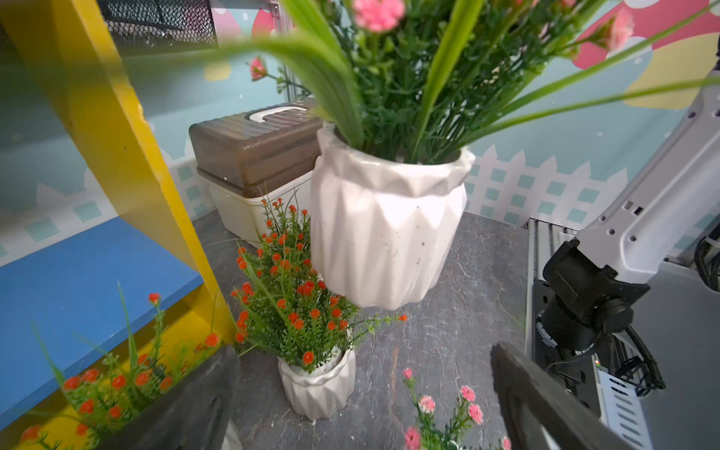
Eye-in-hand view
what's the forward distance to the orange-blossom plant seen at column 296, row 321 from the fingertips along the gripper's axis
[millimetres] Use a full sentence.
Ignoring sideways offset, the orange-blossom plant seen at column 296, row 321 is ahead of the fingertips along the gripper's pointing direction by 89 millimetres.
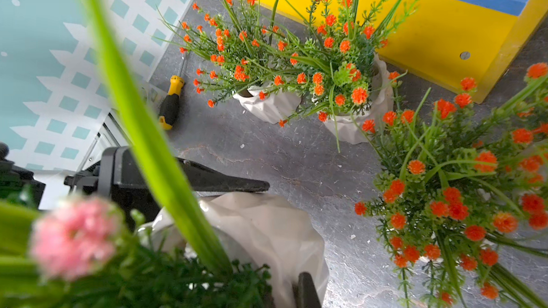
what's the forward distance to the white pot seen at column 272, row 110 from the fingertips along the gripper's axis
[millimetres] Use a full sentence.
Ignoring sideways offset, the white pot seen at column 272, row 110 is ahead of the fingertips along the gripper's pointing direction by 282 millimetres.
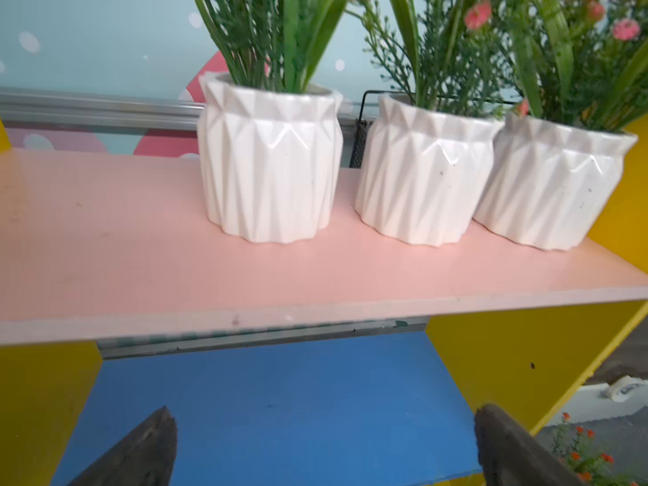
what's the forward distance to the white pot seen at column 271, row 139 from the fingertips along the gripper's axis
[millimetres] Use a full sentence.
Ignoring sideways offset, the white pot seen at column 271, row 139 is ahead of the fingertips along the gripper's pointing direction by 109 millimetres.
